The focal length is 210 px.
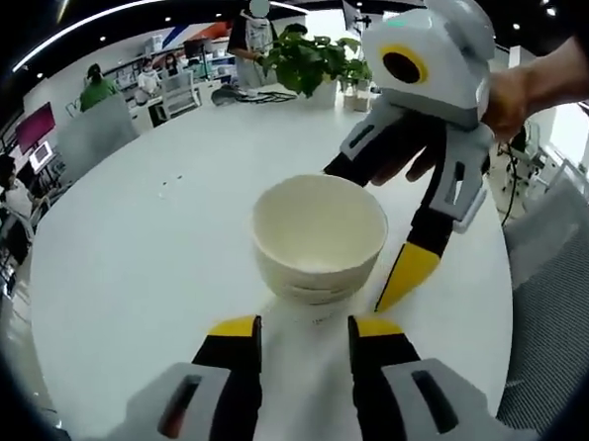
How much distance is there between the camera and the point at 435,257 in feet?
0.322

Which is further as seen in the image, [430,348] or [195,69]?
[195,69]

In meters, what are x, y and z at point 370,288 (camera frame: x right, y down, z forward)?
(0.077, 0.070, 0.196)

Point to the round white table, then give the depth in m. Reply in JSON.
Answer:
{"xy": [141, 258], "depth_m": 0.231}

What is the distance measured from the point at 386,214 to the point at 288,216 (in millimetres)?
198

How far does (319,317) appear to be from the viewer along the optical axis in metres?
0.179

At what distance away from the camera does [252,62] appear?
1082mm

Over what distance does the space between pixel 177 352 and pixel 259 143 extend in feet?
1.399

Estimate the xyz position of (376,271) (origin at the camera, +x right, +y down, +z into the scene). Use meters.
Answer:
(0.088, 0.055, 0.210)

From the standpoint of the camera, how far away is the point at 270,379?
13.8 centimetres

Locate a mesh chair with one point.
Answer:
(556, 289)

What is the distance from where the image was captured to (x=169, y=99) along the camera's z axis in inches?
75.19

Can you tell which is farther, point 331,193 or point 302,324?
point 302,324

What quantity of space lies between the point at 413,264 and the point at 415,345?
110 mm

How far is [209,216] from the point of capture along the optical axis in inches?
11.20

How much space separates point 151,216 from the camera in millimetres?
293

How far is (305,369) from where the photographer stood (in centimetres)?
14.4

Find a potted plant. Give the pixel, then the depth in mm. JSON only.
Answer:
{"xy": [314, 66], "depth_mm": 525}

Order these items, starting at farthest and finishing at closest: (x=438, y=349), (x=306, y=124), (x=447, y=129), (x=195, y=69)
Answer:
(x=195, y=69) → (x=306, y=124) → (x=438, y=349) → (x=447, y=129)

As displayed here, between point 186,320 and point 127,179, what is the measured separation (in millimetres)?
440
